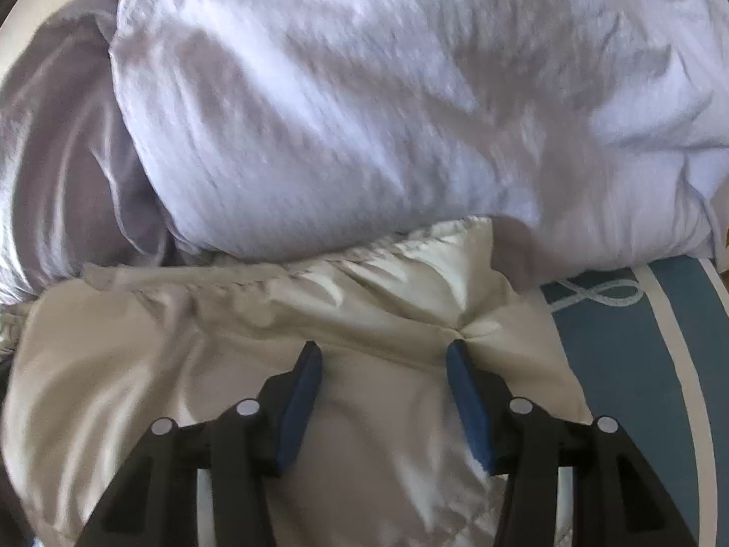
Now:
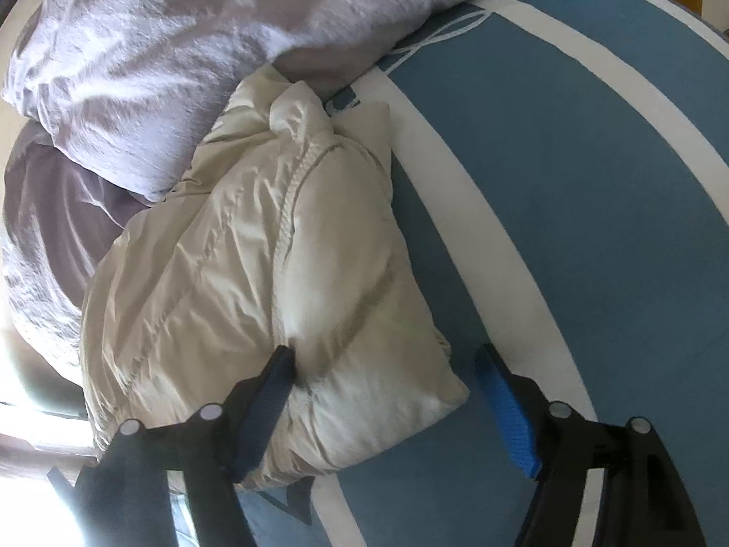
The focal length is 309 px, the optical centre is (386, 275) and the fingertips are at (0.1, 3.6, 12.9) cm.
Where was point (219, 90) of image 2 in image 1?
[413, 220]
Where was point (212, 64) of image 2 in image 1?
[443, 188]
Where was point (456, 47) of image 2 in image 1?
[610, 315]
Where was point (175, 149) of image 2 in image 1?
[282, 235]
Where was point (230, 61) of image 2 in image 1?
[461, 203]
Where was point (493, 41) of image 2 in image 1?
[635, 322]
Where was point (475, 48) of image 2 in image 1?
[622, 323]
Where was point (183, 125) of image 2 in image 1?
[330, 223]
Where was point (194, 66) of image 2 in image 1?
[424, 171]
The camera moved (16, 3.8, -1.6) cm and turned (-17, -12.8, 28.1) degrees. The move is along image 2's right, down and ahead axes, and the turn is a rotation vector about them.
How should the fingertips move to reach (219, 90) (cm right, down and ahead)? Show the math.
In image 1: (413, 220)
Lens distortion: too large to triangulate
Depth ≈ 18.4 cm
Right of the camera ≈ -13.1 cm
Down from the camera ≈ -14.5 cm
Offset = (right, down, depth) - fingertips = (-13.1, -14.5, 18.4) - (0.1, 3.6, 12.9) = (-13.2, -18.1, 5.5) cm
If I closed now, would that point be between the fingertips? no
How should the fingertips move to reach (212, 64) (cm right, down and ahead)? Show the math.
In image 1: (443, 188)
Lens distortion: too large to triangulate
Depth ≈ 16.1 cm
Right of the camera ≈ -12.9 cm
Down from the camera ≈ -15.7 cm
Offset = (right, down, depth) - fingertips = (-12.9, -15.7, 16.1) - (0.1, 3.6, 12.9) = (-13.0, -19.3, 3.2) cm
If I closed now, would that point be between the fingertips? no
